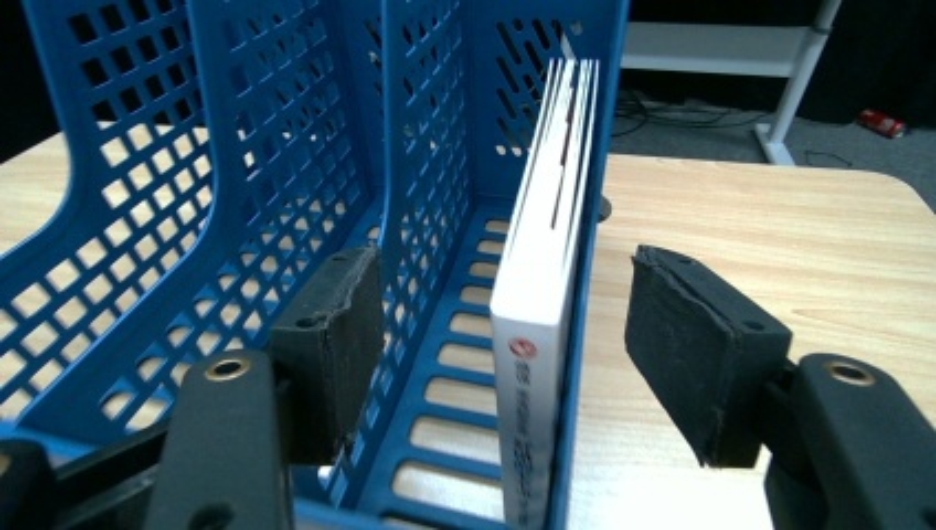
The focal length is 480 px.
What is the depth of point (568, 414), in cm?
13.1
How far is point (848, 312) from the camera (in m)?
0.28
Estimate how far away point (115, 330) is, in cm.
17.6
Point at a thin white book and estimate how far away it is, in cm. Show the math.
Pixel: (535, 283)
Endpoints: (495, 287), (572, 296)
Apparent size = sqrt((572 - 495)^2 + (296 - 287)^2) = 78 px
True size: about 1.9 cm
Depth = focal length * true size / apparent size = 480 * 1.9 / 78 = 11.7 cm
